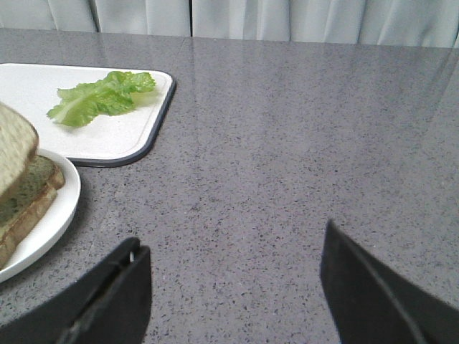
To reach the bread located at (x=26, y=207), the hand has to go left.
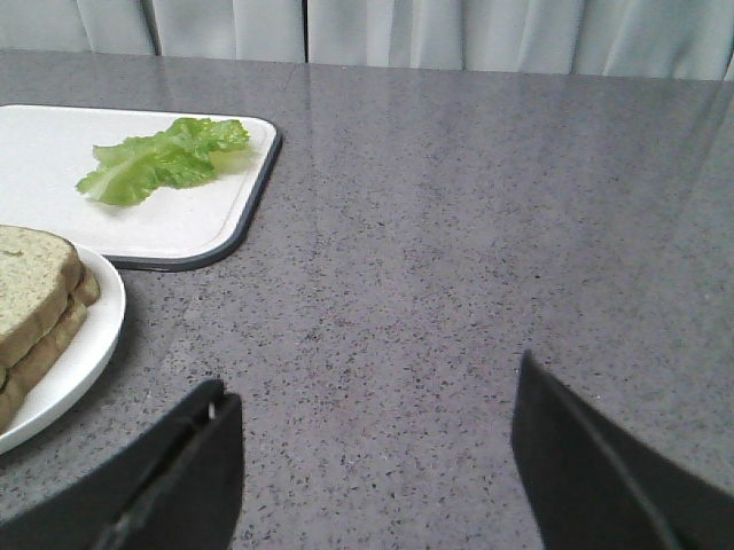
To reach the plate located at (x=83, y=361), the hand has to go left.
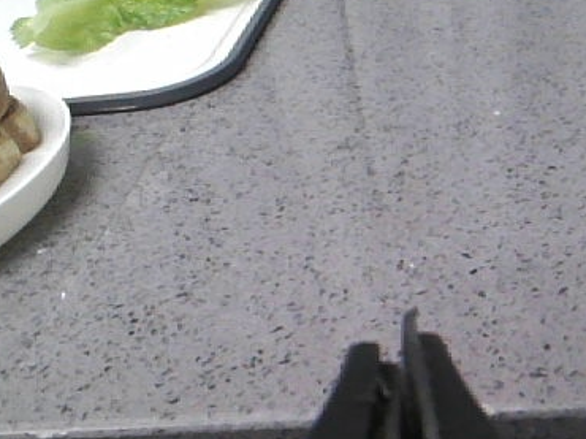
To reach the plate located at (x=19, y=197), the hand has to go left.
